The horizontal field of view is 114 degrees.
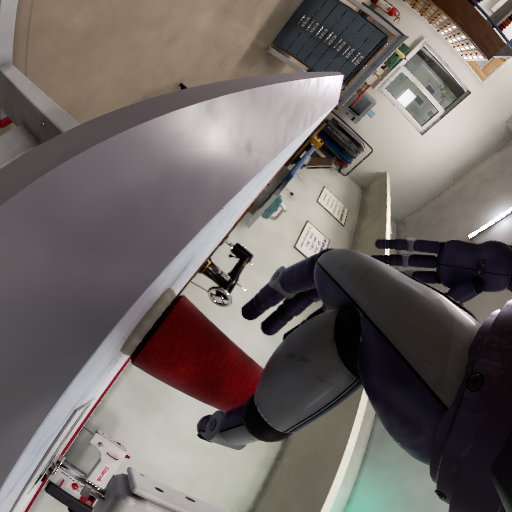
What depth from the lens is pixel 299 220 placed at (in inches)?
117.15

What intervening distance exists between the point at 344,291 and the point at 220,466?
1.934 meters

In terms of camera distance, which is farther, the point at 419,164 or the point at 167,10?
the point at 419,164

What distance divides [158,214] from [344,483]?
2.723m

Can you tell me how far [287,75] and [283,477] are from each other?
2.093 meters

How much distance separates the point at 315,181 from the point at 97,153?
3852 mm

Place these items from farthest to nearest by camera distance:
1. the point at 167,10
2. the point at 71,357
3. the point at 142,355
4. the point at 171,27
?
the point at 171,27 → the point at 167,10 → the point at 142,355 → the point at 71,357

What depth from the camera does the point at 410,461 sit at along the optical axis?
4.616 feet

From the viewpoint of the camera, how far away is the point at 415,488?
3.792ft

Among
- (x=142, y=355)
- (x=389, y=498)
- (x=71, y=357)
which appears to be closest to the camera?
(x=71, y=357)

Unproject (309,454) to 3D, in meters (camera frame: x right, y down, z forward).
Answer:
(0.368, 1.365, 1.379)

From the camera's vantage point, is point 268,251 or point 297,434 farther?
point 268,251

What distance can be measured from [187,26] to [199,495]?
2.649 meters

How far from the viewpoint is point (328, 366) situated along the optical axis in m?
0.073

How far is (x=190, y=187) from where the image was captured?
0.091 meters

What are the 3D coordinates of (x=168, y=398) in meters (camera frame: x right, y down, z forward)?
(-0.574, 0.934, 1.445)

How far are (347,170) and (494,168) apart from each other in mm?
2656

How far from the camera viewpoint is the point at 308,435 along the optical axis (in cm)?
154.1

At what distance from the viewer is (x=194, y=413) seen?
4.843ft

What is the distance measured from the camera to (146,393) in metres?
1.390

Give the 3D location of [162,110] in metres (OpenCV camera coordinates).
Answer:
(-0.027, -0.042, 0.063)

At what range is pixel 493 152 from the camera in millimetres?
2728

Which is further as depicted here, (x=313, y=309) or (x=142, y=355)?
(x=313, y=309)
